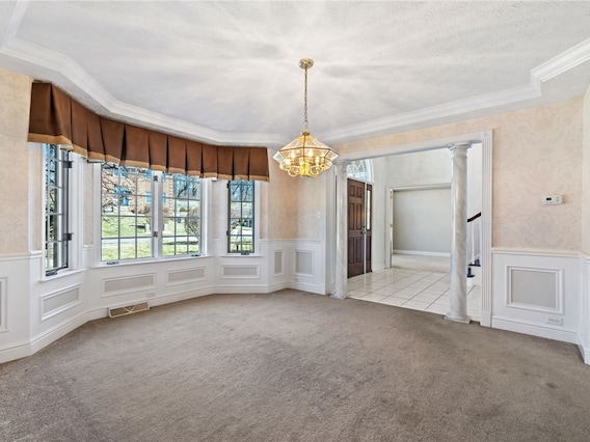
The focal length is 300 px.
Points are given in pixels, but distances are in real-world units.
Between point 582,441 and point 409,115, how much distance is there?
346 cm

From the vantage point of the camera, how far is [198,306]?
4365 mm

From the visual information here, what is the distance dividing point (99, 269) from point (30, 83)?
2.21 m

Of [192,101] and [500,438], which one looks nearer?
[500,438]

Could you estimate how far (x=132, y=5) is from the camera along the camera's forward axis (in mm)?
1952

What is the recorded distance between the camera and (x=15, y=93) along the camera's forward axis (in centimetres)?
264

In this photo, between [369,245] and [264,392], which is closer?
[264,392]

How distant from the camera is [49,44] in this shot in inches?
93.2

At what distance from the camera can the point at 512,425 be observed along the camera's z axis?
6.32 ft

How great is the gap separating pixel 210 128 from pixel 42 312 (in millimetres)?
3122

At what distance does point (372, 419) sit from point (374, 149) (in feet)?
12.1

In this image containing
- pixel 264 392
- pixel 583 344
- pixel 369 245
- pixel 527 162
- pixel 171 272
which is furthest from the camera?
pixel 369 245

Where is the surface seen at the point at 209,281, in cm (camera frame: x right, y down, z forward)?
(-147, 104, 509)

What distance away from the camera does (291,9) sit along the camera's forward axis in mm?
2032

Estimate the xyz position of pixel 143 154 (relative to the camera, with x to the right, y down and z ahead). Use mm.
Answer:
(-2078, -918, 4056)

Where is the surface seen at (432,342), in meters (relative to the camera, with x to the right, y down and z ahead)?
(1.43, 1.28, 3.22)

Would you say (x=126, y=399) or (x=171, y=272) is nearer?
(x=126, y=399)

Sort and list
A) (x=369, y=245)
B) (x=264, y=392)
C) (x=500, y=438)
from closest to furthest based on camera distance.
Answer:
(x=500, y=438) < (x=264, y=392) < (x=369, y=245)

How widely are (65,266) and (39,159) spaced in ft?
4.31

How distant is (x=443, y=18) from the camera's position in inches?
85.1

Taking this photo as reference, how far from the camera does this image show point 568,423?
1.96 m

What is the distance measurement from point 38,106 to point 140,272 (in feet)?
7.79

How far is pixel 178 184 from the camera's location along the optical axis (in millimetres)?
4826
